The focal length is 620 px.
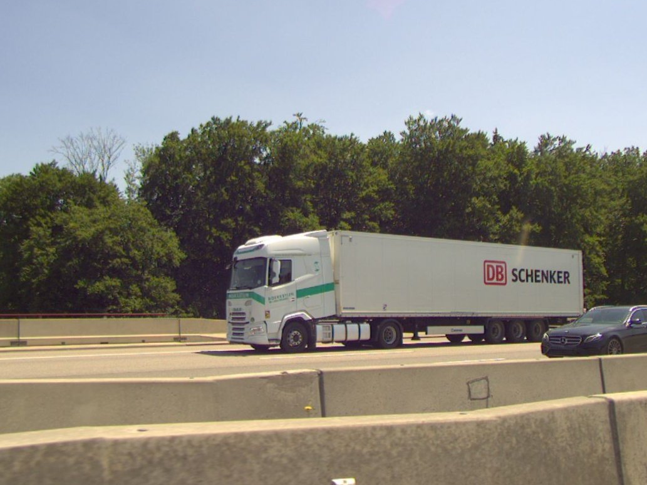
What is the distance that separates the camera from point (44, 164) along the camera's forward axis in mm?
55677

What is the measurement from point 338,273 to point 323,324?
1.80 m

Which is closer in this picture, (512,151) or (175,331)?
(175,331)

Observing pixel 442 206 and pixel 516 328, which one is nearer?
pixel 516 328

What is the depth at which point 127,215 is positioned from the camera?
4864 cm

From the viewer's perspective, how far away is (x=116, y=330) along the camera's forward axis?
74.6 ft

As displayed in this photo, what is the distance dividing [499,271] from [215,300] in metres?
36.3

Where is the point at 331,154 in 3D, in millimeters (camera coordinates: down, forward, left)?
(-9031, 67364, -686)

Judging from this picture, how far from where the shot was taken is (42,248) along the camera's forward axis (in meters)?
47.5

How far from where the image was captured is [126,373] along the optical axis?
13.5m

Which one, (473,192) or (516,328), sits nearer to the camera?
(516,328)

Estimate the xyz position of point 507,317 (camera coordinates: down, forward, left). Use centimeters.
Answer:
(302, 2612, -757)

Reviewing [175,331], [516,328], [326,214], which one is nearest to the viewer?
[175,331]

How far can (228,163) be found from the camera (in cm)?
5785

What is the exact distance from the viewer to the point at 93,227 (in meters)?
44.7

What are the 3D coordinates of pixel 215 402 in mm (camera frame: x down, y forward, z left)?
(1040, 4072, 734)

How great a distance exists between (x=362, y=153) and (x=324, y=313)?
161ft

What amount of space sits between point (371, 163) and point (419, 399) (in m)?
71.0

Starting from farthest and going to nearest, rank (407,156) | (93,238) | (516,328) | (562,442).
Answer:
(407,156) > (93,238) > (516,328) > (562,442)

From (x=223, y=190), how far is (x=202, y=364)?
1760 inches

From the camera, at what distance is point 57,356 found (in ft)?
59.6

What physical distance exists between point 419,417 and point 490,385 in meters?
0.88

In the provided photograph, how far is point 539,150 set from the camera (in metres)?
76.2
